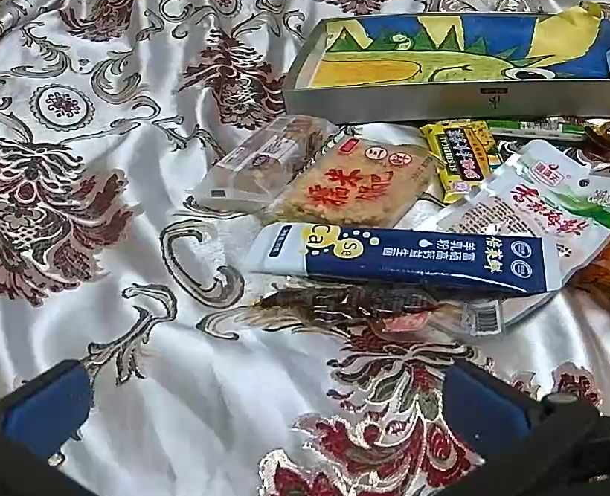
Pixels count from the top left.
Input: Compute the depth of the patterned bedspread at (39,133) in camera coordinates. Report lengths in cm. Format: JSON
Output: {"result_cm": 42.7}
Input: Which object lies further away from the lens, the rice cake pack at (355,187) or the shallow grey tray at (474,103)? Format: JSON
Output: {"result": "shallow grey tray"}
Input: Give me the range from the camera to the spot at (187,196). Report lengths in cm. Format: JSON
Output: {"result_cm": 37.4}
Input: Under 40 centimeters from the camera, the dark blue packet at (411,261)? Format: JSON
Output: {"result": true}
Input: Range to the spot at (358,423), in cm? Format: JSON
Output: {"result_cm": 20.9}
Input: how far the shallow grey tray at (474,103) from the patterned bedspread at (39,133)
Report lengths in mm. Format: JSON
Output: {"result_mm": 375}
